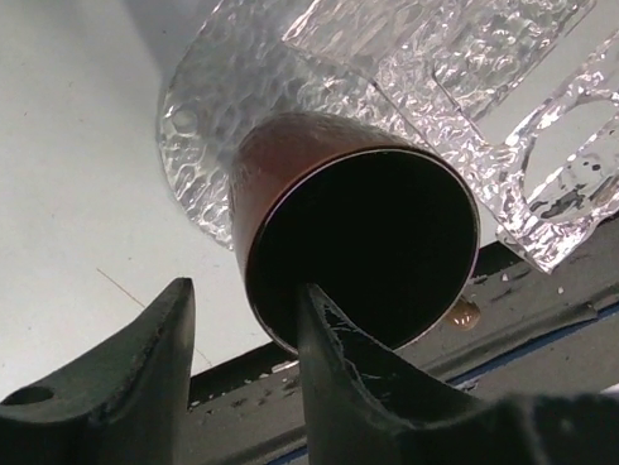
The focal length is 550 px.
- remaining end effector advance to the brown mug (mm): 39
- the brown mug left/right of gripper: right
